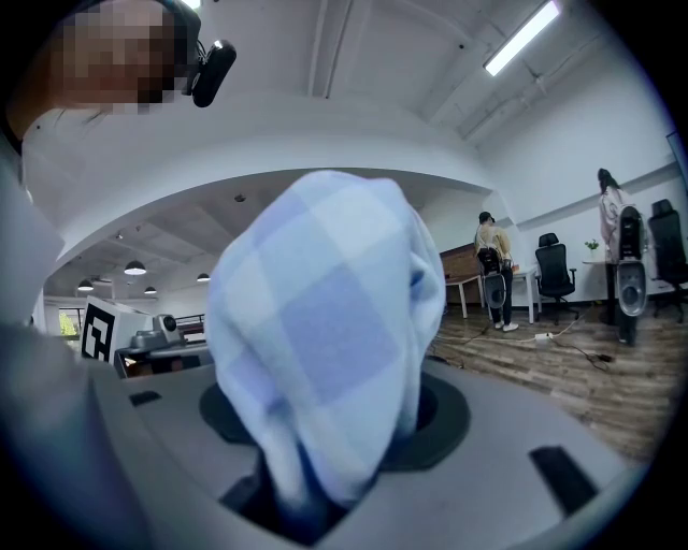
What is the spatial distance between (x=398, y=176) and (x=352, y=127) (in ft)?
2.400

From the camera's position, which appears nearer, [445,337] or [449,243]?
[445,337]

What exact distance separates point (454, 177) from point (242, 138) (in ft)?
7.825

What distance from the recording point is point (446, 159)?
5.332 feet

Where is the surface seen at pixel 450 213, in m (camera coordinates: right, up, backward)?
(2.388, 1.276, -2.866)

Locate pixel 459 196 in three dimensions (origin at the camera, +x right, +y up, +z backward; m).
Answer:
(2.418, 1.541, -2.564)

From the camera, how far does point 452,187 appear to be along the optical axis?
1.774 metres

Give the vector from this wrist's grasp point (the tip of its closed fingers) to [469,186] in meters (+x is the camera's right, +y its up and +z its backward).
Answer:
(1.885, 1.300, -1.648)

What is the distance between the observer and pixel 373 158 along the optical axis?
1355mm

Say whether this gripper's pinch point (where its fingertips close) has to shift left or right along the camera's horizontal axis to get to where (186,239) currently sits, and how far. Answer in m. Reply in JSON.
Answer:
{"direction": "left", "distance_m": 4.510}

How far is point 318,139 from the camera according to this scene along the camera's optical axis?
1266mm

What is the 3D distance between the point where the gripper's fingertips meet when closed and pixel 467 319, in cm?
321.2

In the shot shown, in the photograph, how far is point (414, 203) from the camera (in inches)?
144.96

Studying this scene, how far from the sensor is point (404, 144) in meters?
1.490

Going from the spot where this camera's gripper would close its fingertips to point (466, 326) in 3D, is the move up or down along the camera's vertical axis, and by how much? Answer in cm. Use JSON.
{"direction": "down", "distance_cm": 76.5}

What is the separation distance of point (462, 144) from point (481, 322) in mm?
2878

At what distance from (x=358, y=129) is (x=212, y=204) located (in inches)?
135.66

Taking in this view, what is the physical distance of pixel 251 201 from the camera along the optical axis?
3.357 meters

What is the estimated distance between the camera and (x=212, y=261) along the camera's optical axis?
17.325ft

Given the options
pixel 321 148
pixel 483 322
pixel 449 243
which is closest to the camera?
pixel 321 148

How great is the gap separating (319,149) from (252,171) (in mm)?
625

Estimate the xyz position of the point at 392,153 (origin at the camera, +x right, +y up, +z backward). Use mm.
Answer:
(591, 1275, -1423)

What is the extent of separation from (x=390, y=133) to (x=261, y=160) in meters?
1.457

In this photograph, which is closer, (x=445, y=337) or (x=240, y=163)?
(x=240, y=163)

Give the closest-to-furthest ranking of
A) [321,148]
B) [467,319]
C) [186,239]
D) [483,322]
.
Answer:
[321,148] → [483,322] → [467,319] → [186,239]

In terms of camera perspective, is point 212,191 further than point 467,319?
No

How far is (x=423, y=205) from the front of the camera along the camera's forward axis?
3.533 meters
